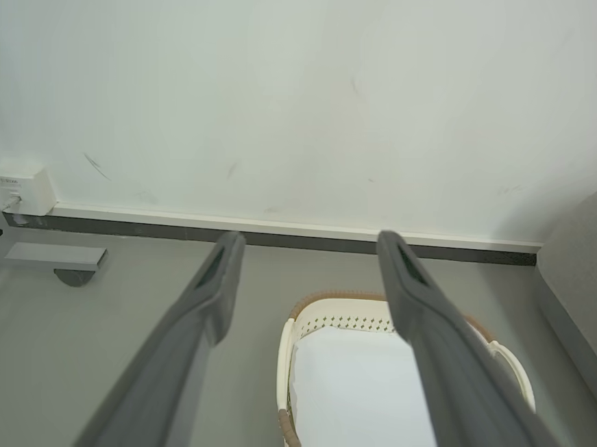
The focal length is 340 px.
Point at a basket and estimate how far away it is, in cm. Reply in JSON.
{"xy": [327, 309], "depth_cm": 50.7}
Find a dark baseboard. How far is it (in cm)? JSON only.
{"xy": [77, 225], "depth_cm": 72.4}
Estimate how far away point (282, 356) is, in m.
0.39
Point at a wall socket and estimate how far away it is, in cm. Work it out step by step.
Location: (19, 182)
Edges: (9, 159), (33, 215)
Size in the image = sqrt((33 - 9)**2 + (215 - 159)**2) = 61 px
Real size ~ 11.7 cm
Distance = focal length * real size / size in the image = 340 * 11.7 / 61 = 65.2 cm
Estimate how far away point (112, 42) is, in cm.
51.5
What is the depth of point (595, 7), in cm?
48.6
